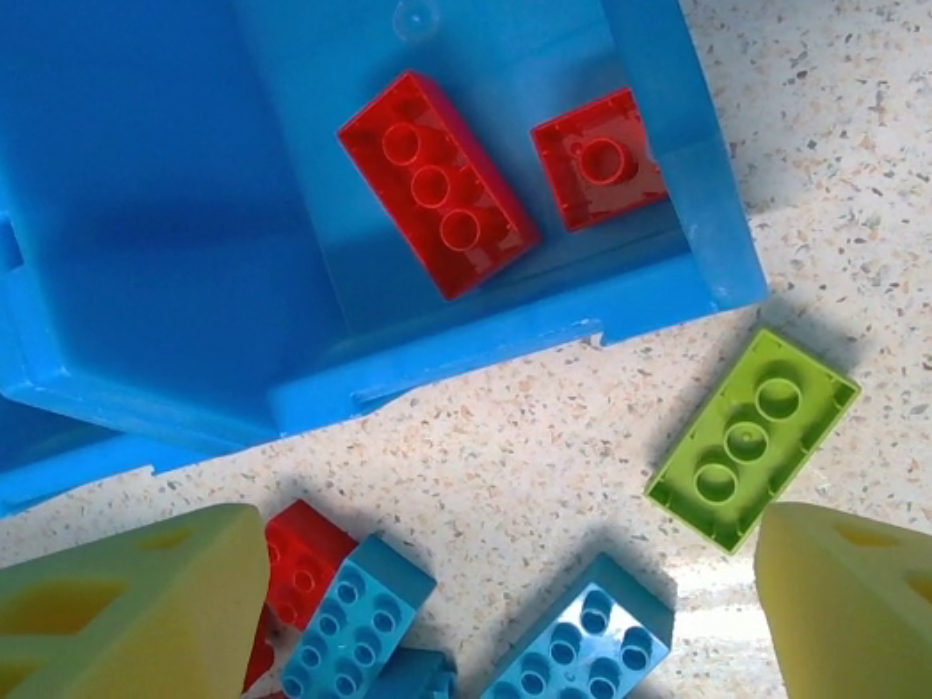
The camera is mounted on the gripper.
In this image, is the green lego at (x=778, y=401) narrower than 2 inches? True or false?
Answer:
true
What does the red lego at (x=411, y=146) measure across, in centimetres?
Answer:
Roughly 3.5 centimetres.
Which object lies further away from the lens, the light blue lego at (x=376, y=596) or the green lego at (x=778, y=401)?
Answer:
Probably the light blue lego.
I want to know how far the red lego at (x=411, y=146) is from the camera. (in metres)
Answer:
The depth is 0.218 metres.
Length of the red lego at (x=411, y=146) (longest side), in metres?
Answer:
That's around 0.065 metres.
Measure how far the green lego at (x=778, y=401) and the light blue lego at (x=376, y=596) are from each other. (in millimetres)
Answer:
151 millimetres
